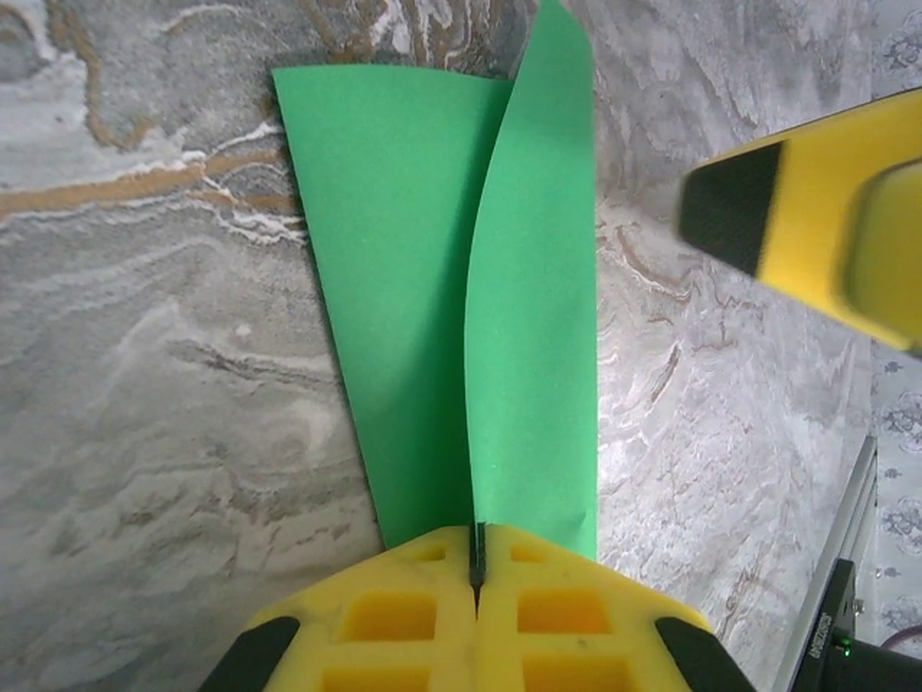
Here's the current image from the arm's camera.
> how far do I still have to push forward to be even with the paper at 533,287
(in cm)
roughly 3.0 centimetres
> Is the closest approach of the TCP's axis to the paper at 533,287 within 1.6 centimetres?
no
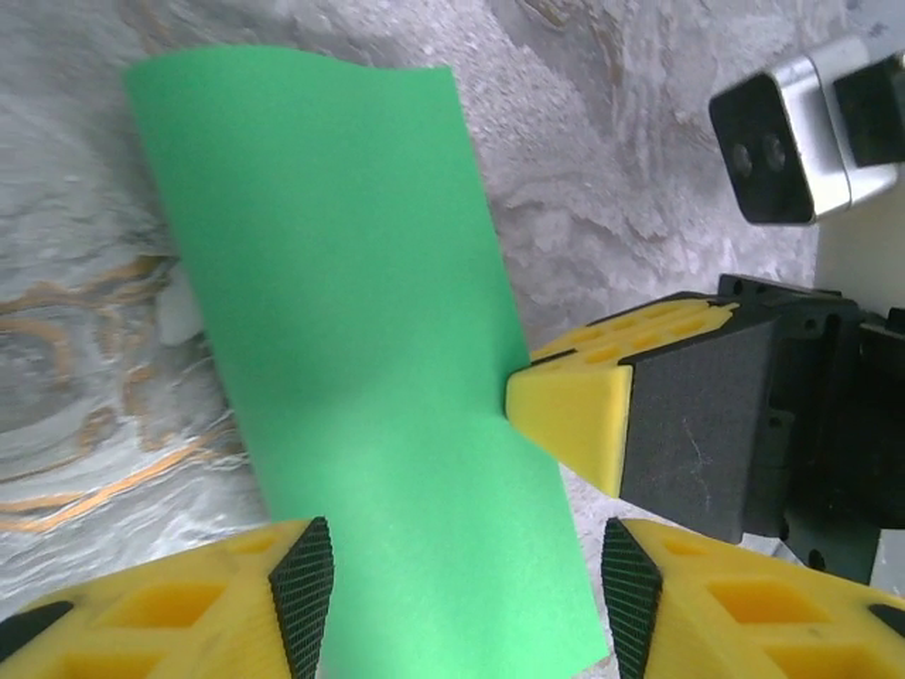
> how far do I still have to push forward to be even with the paper at 368,340
(in cm)
roughly 5.6 centimetres
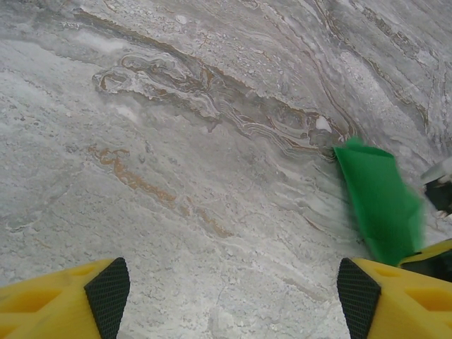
> how far do I still have to push forward to be even with the green paper at 381,200
(in cm)
roughly 17.8 centimetres
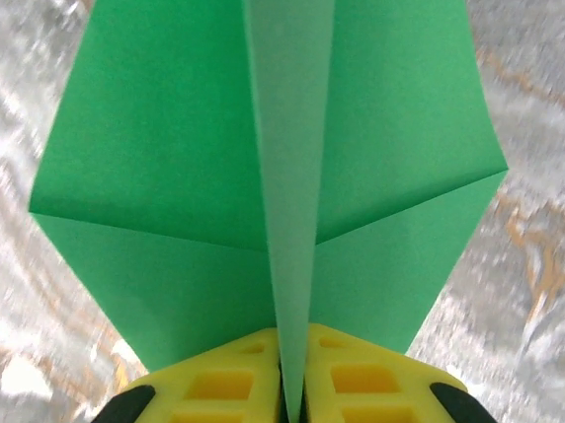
> how far do I still have to push forward to be even with the paper plane at 168,158
(in cm)
roughly 0.8 centimetres
